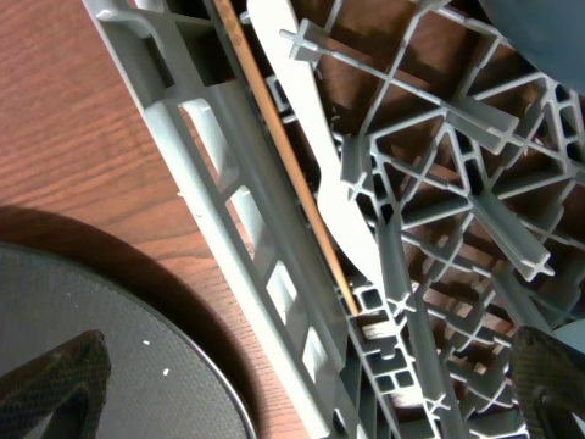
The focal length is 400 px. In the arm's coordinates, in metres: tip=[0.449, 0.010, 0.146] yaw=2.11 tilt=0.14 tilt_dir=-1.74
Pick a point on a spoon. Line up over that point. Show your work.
Spoon: pixel (339, 205)
Spot straight below the gripper: (335, 205)
Gap right in the image ≈ 0.002 m
Gap up in the image ≈ 0.000 m
Image right, in the arm's axes = (cos(yaw), sin(yaw)) = (cos(2.11), sin(2.11)) = (-0.513, 0.858)
Image up, in the arm's axes = (-sin(yaw), cos(yaw)) = (-0.858, -0.513)
Move = gap right * image right + gap up * image up = 0.002 * (-0.513, 0.858) + 0.000 * (-0.858, -0.513) = (-0.001, 0.002) m
Target = tip + move = (0.449, 0.010) + (-0.001, 0.002) = (0.448, 0.012) m
Length of the move = sqrt((-0.001)^2 + 0.002^2) = 0.002 m
Lined up before the move (within 0.02 m)? 0.002 < 0.02, so yes
